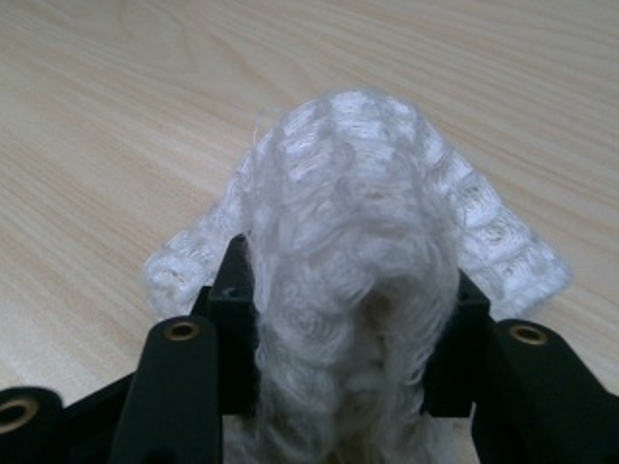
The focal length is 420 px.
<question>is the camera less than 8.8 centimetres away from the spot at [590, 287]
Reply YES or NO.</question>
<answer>NO</answer>
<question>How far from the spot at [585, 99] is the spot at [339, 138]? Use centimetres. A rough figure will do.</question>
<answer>about 16 centimetres</answer>
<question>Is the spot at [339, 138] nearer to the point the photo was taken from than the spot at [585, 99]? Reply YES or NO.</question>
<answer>YES</answer>
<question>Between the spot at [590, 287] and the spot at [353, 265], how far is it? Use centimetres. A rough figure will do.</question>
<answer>about 12 centimetres</answer>
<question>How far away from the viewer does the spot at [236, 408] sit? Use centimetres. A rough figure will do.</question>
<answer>about 8 centimetres</answer>
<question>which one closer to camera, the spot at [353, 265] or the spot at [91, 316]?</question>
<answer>the spot at [353, 265]</answer>
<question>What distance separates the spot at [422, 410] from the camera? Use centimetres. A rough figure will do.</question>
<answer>about 8 centimetres</answer>
